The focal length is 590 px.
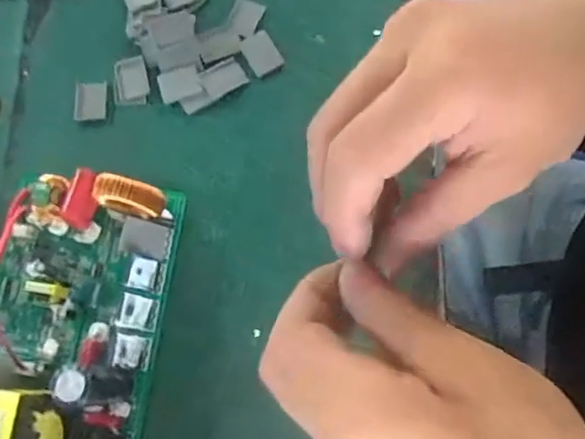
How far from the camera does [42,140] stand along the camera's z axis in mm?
342

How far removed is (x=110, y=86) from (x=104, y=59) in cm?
1.9

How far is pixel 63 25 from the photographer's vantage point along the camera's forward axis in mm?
359

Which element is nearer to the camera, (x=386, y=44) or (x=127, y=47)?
(x=386, y=44)

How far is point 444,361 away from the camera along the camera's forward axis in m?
0.20

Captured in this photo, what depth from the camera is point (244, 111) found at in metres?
0.34

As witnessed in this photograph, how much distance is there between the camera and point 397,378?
19.2 cm

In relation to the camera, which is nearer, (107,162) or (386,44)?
(386,44)

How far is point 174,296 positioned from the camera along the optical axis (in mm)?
309

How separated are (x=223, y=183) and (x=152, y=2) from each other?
122 mm

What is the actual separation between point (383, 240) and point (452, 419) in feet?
0.22

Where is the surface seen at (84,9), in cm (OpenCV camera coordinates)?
(-12.8, -12.9, 36.2)

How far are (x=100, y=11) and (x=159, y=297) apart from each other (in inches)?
7.22

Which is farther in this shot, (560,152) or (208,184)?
(208,184)

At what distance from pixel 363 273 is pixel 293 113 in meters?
0.15

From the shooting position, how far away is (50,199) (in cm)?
30.8

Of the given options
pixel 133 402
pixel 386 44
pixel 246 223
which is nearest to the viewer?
pixel 386 44

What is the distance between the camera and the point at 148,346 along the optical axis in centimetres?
30.0

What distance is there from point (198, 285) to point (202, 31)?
15.2cm

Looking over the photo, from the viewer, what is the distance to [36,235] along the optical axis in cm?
32.0

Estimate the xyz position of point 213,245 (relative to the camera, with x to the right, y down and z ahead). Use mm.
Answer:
(-43, 14, 319)

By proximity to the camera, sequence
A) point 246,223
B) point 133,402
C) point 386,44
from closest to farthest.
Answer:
point 386,44, point 133,402, point 246,223

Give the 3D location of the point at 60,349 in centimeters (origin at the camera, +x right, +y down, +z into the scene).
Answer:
(-11.9, 6.6, 30.2)
